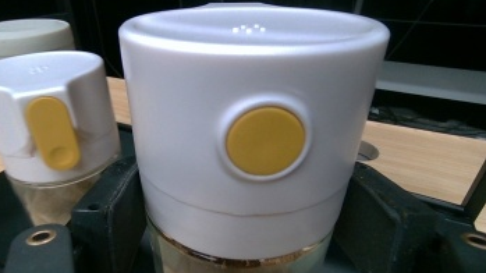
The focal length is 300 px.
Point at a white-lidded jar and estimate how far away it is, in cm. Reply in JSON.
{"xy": [38, 92], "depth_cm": 11.5}
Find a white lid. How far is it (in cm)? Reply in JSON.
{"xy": [11, 38], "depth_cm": 16.7}
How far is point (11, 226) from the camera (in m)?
0.230
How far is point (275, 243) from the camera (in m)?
0.061
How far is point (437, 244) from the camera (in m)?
0.063
